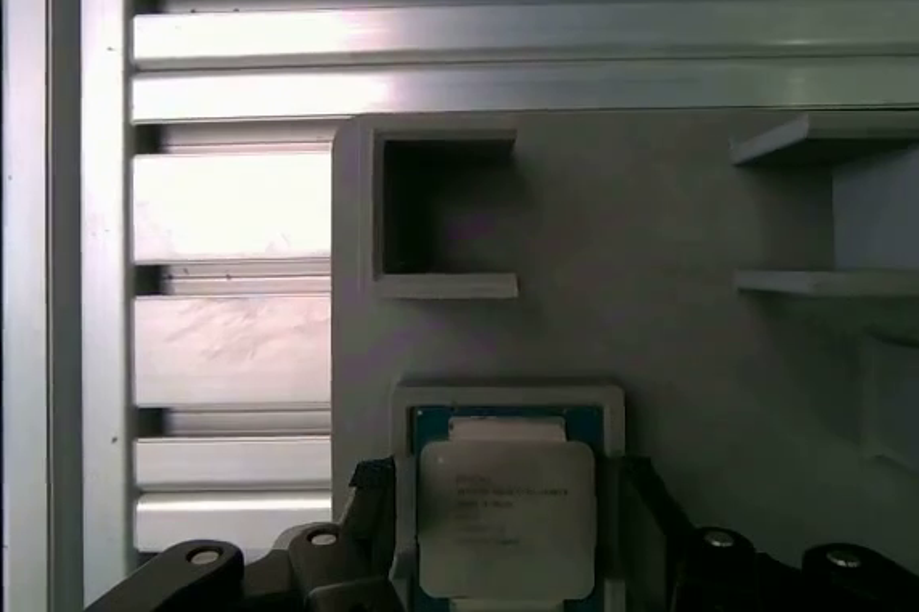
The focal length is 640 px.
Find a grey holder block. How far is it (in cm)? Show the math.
Pixel: (894, 169)
Edge pixels: (849, 118), (849, 294)
Apparent size = 294 − 118 = 176 px
True size ≈ 3.7 cm
Distance = focal length × true size ÷ apparent size = 640 × 3.7 ÷ 176 = 13.5 cm
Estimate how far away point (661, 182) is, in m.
0.171
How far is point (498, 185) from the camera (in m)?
0.172
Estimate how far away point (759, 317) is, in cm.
17.0
